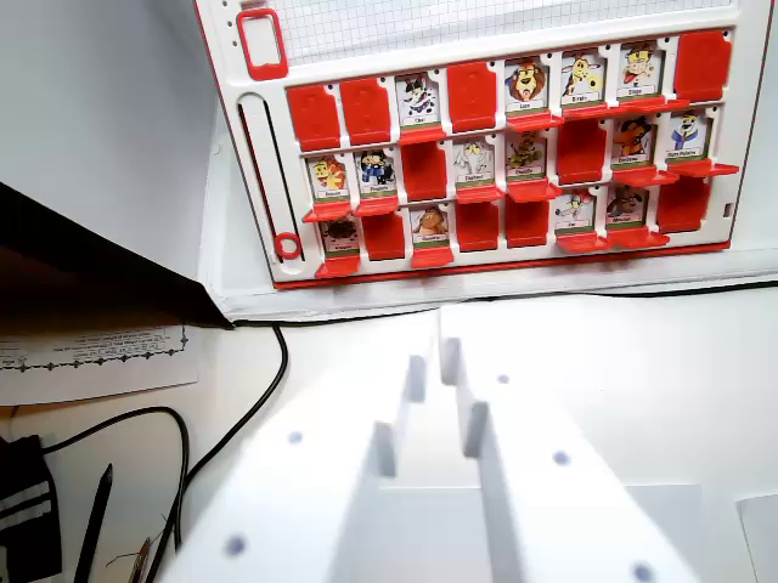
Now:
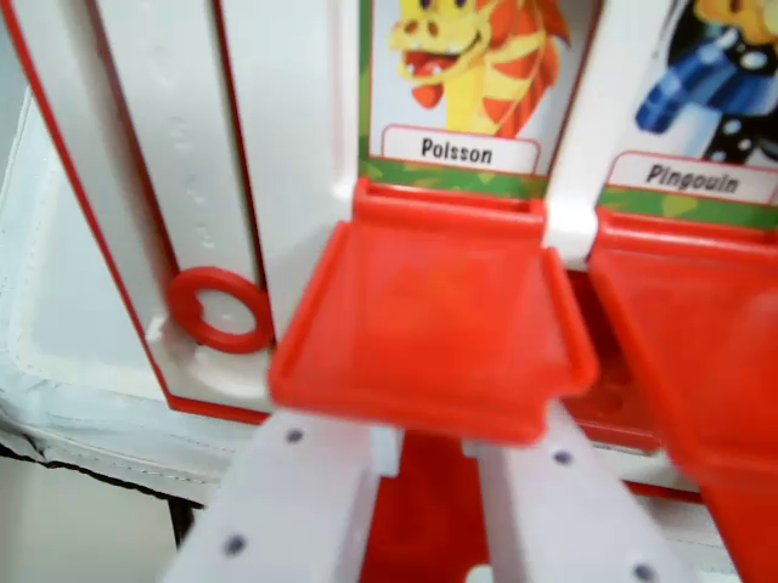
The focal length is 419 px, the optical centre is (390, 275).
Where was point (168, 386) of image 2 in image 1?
[274, 278]
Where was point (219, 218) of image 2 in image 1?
[286, 218]
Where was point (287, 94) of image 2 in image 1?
[298, 189]
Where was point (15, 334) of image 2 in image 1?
[215, 286]
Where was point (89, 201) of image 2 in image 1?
[258, 220]
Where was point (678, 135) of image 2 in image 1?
[371, 182]
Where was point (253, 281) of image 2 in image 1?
[295, 233]
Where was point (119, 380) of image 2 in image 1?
[254, 291]
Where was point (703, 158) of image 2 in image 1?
[377, 185]
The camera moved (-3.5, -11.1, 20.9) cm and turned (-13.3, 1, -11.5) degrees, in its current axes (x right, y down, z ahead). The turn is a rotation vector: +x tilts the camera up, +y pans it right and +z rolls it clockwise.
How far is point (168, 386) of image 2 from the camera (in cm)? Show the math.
In image 1: (274, 278)
Lens distortion: small
Corrected for the turn = (274, 278) rotated by (13.3, -1, 11.5) degrees = (274, 154)
Parallax in y = 154 − 386 = -232 px
Pixels from centre = 154 − 275 = -121 px
Depth = (focal length × move down − pixels from centre × move ahead) / parallax = (419 × (-11.1) − (-121) × 20.9) / (-232) = (-4650.9 − (-2528.9)) / (-232) = -2122 / (-232) = 9.1 cm
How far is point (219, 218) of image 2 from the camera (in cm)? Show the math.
In image 1: (286, 218)
Lens distortion: small
Corrected for the turn = (286, 218) rotated by (13.3, -1, 11.5) degrees = (296, 91)
Parallax in y = 91 − 218 = -127 px
Pixels from centre = 91 − 275 = -184 px
Depth = (focal length × move down − pixels from centre × move ahead) / parallax = (419 × (-11.1) − (-184) × 20.9) / (-127) = (-4650.9 − (-3845.6)) / (-127) = -805.3 / (-127) = 6.3 cm
